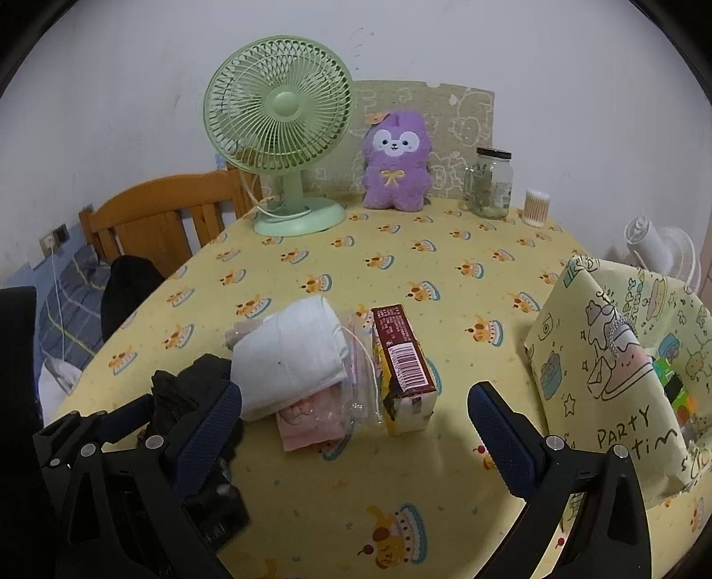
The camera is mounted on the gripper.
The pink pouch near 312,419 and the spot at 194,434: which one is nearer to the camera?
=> spot at 194,434
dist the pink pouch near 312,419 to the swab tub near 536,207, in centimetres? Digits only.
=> 55
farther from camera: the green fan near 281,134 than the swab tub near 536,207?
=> No
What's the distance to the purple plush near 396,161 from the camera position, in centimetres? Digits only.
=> 46
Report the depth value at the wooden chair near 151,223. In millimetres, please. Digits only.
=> 692
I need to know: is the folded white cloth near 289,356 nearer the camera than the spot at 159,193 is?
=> Yes
